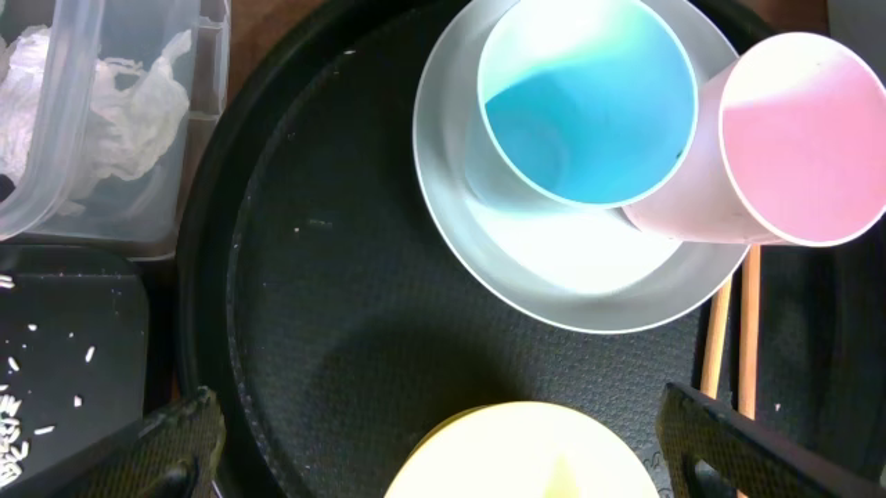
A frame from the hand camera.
* **side offset the black tray at (349, 339):** 1.7 in to the left
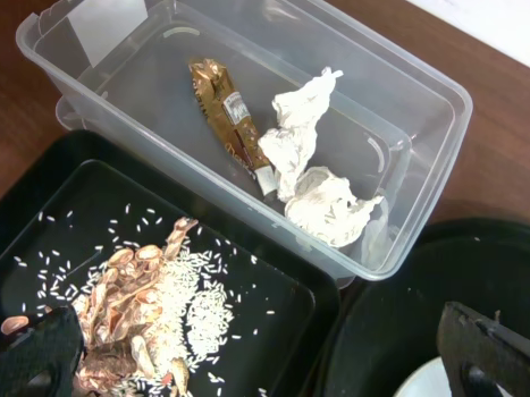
* **side offset the brown-gold wrapper at (225, 111):** 1.4 in to the left
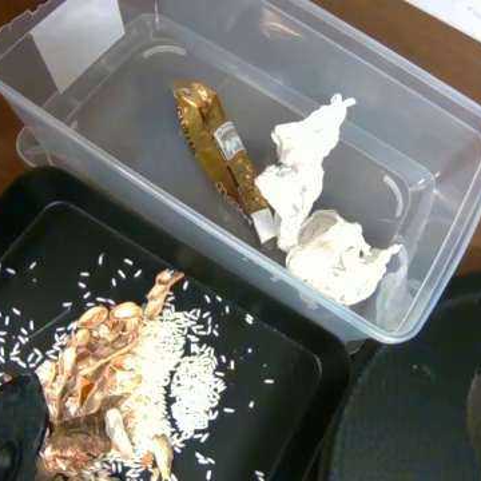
* **side offset the black tray at (52, 226):** 6.3 in to the left
